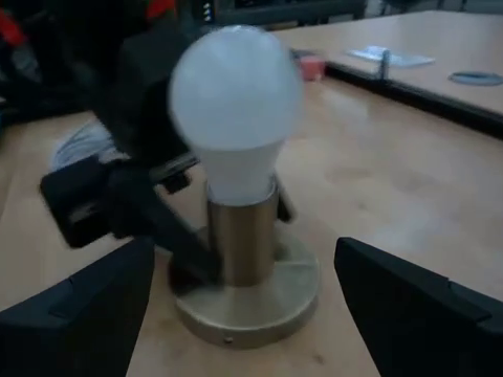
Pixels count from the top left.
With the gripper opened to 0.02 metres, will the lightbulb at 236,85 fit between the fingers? no
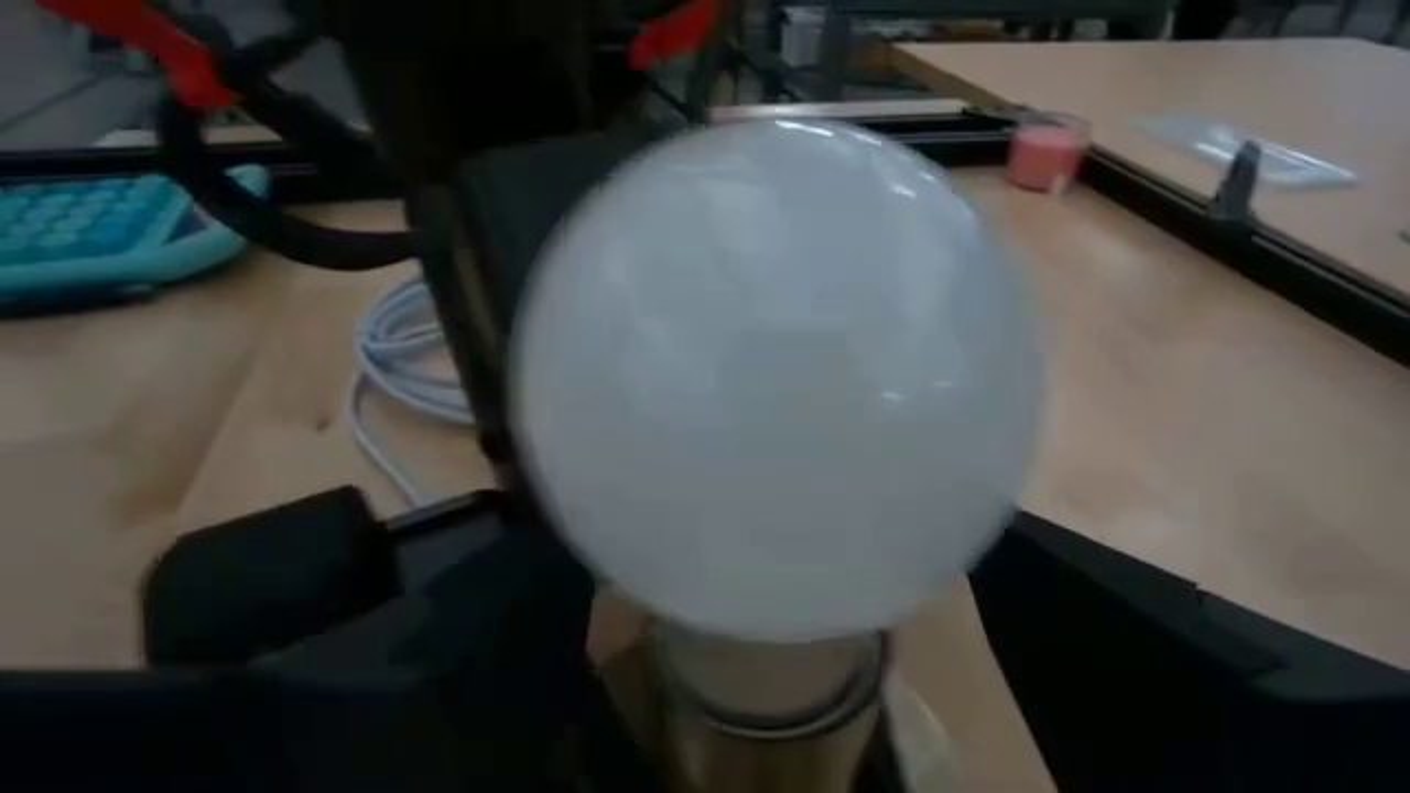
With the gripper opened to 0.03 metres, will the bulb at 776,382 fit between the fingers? no
